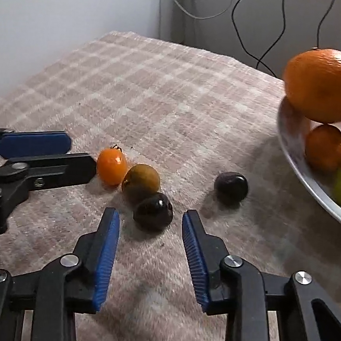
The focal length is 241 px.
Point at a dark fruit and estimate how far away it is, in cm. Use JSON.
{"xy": [153, 212], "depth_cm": 14.7}
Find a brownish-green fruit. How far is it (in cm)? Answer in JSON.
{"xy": [140, 182], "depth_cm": 16.2}
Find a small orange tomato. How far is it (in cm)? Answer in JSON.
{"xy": [111, 166], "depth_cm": 17.9}
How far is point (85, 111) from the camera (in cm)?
25.3
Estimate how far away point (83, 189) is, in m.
0.185
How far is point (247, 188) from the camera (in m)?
0.156
